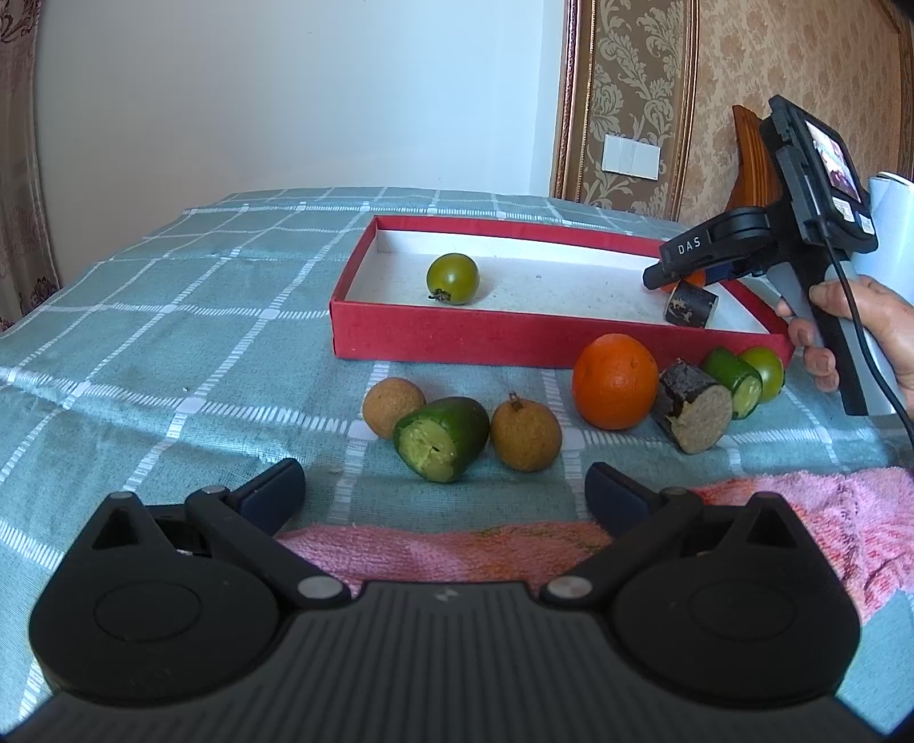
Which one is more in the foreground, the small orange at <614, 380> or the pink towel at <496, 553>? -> The pink towel
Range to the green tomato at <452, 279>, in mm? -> 265mm
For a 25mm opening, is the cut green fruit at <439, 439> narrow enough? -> No
